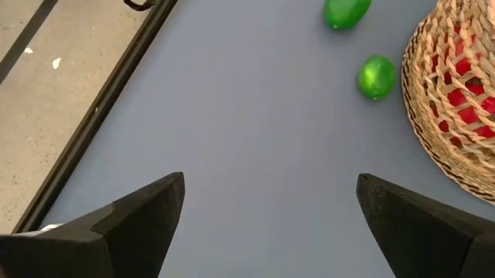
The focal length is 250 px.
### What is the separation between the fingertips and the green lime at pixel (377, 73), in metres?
around 0.331 m

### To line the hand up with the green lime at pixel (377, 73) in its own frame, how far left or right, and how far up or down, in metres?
0.175 m to the right, 0.025 m up

